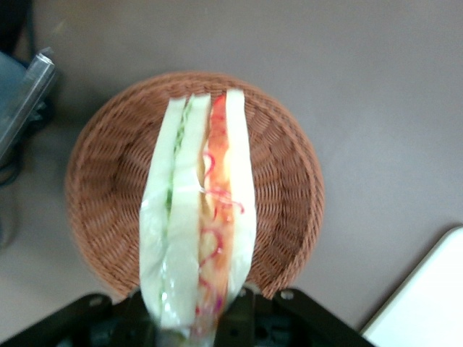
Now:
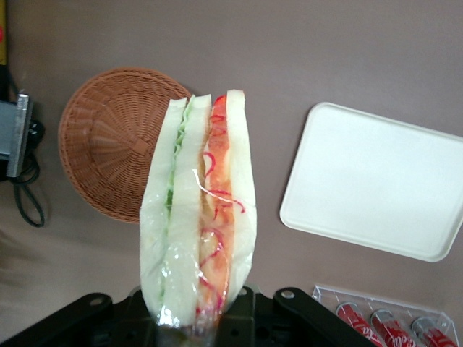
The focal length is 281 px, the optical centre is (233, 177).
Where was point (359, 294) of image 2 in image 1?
out of view
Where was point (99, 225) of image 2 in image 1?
[83, 280]
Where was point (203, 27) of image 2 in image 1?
[357, 64]
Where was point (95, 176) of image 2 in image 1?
[110, 215]
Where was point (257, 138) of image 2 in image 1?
[362, 240]
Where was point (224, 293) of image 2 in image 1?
moved
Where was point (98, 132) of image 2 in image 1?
[140, 152]
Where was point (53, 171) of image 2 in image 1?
[43, 180]
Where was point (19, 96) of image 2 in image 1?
[38, 59]
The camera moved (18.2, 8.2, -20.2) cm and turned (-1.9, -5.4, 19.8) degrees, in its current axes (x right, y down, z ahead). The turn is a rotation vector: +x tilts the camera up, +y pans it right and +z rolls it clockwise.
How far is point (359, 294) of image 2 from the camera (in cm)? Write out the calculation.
In image 1: out of view, so can't triangulate
Depth ≈ 63.8 cm
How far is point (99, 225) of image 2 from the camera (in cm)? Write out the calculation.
In image 1: (83, 280)
Lens distortion: small
Corrected for the turn = (83, 280) rotated by (1.9, 5.4, -19.8) degrees = (156, 304)
Shift in y = 304 - 225 = 79 px
Pixels from centre = 304 - 177 = 127 px
Depth = (focal length × move down - pixels from centre × move ahead) / shift = (281 × 8.2 - 127 × (-20.2)) / 79 = (2304.2 - (-2565.4)) / 79 = 4869.6 / 79 = 61.6 cm
